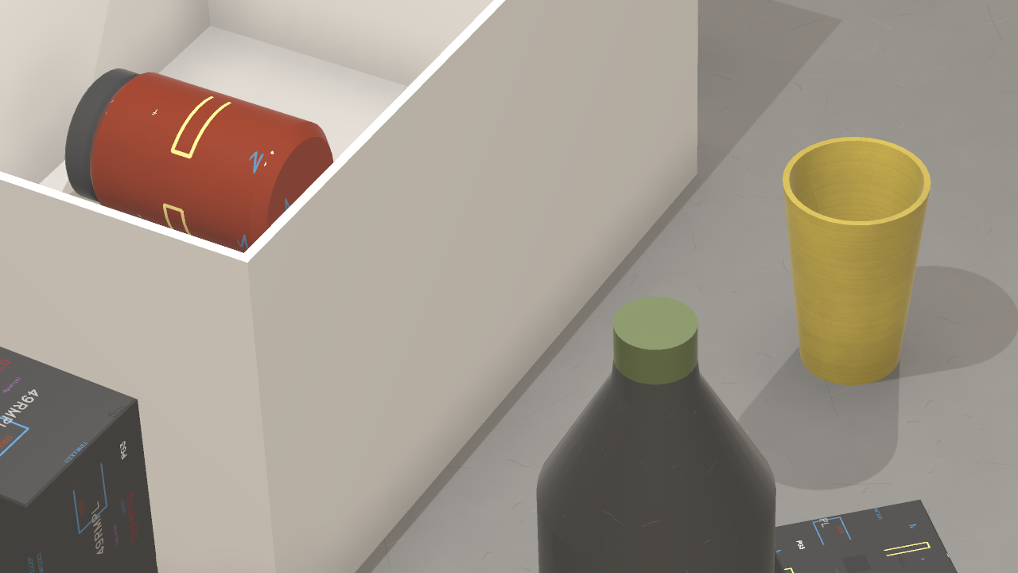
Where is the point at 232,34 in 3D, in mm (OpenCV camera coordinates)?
(-150, -137, 1991)

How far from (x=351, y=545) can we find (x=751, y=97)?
414mm

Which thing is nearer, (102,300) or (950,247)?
(102,300)

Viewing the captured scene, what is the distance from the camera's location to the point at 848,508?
5.516ft

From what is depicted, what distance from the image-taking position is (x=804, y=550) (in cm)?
155.3

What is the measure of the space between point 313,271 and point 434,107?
0.10m

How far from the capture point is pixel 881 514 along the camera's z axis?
5.149 ft

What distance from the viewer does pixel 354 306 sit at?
157.7 centimetres

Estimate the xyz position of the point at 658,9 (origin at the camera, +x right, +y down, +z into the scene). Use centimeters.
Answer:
(7.3, -13.4, 177.8)

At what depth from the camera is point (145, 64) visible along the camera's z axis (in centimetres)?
194.9

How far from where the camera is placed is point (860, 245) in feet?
5.53

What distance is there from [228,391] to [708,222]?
396 mm

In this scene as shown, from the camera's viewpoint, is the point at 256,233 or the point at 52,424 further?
the point at 256,233

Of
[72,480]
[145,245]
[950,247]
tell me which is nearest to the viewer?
[72,480]

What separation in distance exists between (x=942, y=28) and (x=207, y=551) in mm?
587

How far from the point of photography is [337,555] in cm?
163.5

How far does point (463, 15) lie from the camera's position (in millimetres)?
1899
